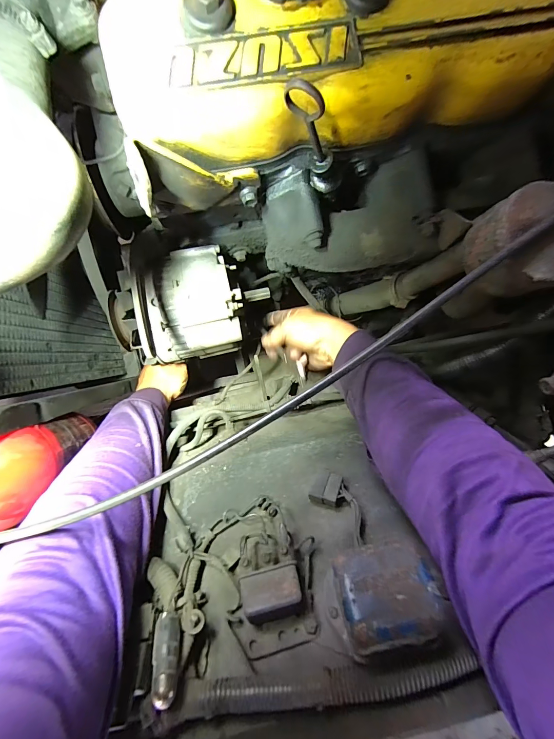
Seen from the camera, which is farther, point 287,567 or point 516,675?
point 287,567

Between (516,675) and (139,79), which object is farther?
(139,79)

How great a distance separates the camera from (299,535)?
30.7 cm

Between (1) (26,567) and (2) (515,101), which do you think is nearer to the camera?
(1) (26,567)

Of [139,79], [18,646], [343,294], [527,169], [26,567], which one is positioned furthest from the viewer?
[343,294]

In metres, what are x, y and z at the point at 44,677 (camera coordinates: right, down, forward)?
(-0.115, 0.153, 0.158)

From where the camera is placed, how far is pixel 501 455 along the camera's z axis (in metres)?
0.23

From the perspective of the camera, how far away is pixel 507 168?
1.105 ft

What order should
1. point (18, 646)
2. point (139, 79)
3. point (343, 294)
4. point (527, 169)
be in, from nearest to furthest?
point (18, 646) → point (139, 79) → point (527, 169) → point (343, 294)

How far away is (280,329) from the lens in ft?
1.39

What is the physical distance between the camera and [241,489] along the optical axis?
0.35 m

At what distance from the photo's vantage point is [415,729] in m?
0.20

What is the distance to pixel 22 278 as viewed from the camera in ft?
0.59

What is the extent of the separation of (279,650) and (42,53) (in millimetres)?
486

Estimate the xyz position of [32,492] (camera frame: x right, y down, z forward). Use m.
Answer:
(-0.205, 0.103, 0.267)

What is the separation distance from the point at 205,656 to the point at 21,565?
0.16m

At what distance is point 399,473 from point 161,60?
1.194ft

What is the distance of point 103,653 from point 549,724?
0.23 m

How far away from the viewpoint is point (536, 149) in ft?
1.07

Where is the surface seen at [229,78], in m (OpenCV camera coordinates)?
(-0.034, -0.211, 0.231)

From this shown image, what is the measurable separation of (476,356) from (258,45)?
328mm

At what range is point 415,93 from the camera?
25.8 centimetres

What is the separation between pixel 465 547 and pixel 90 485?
285 millimetres
